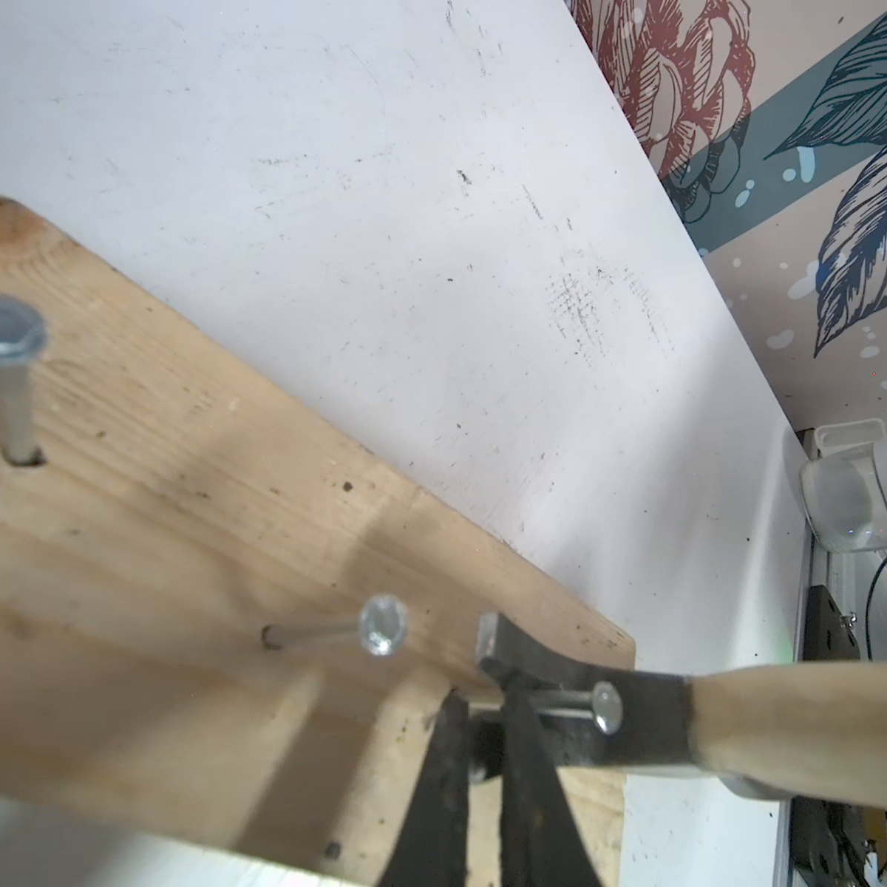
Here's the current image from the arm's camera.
Left or right of the claw is the wooden block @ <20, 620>?
Answer: Left
Left or right of the claw is the nail @ <389, 623>?
Answer: Left
i need the depth for the wooden block
Answer: 75 mm
